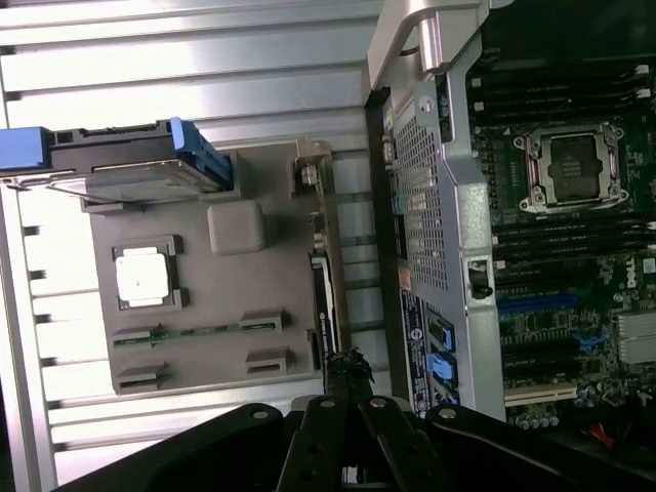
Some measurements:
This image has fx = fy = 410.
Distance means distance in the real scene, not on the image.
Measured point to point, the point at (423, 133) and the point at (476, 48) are 53 mm apart.
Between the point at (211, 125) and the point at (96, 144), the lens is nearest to the point at (96, 144).
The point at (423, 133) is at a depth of 246 mm.
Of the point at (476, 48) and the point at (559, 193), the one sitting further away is the point at (559, 193).
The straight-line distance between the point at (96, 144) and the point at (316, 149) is 119 mm.
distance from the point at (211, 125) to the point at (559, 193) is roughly 317 mm
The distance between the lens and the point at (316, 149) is 242 mm.
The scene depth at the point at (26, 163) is 201 mm.
